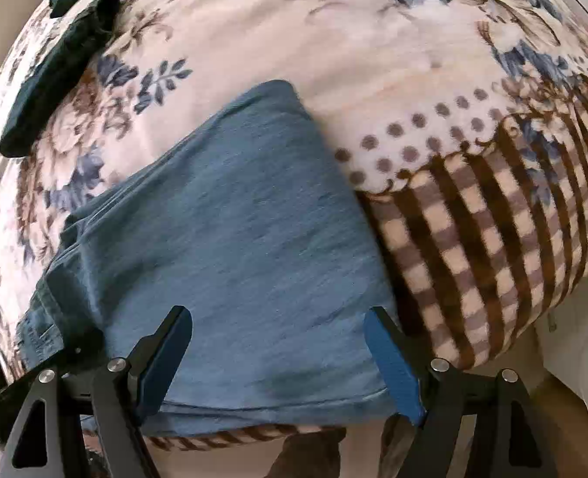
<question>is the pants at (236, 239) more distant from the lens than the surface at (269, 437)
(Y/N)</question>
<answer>N</answer>
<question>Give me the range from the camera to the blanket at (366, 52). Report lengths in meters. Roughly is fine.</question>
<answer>Close to 0.17 m.</answer>
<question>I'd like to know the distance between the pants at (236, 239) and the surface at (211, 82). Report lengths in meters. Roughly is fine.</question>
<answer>~0.15 m</answer>
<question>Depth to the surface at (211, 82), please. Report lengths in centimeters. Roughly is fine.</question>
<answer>Depth: 20 cm.</answer>
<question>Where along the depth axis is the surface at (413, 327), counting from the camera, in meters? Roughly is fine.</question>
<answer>About 0.16 m from the camera.</answer>
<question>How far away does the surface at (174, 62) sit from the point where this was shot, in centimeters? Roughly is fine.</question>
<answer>21 cm or so.</answer>
